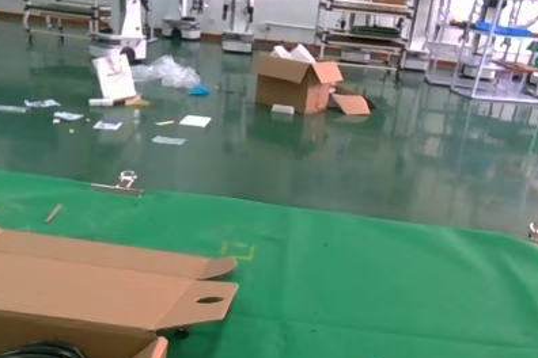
> Please estimate the real-world length of the box at x=296, y=83, taking its longest visible dimension.
(1) 1.1 ft (2) 1.9 ft
2
> Could you tell me the width of the box at x=296, y=83?
(1) 0.7 ft (2) 1.1 ft
2
